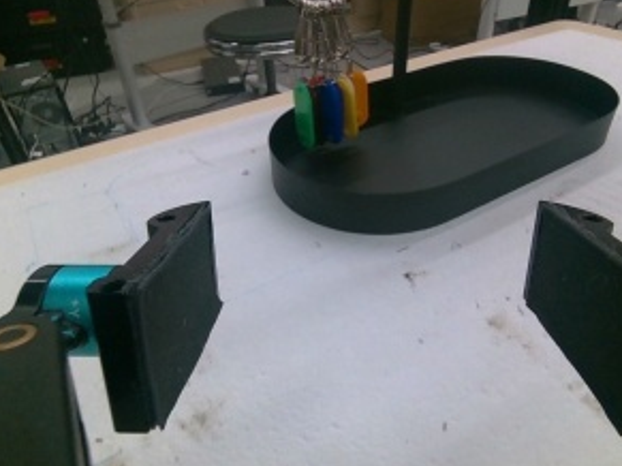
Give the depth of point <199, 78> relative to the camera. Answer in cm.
230.4 cm.
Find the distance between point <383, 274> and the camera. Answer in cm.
25.5 cm.
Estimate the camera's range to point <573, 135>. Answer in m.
0.313 m.
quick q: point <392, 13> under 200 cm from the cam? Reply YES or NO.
NO.
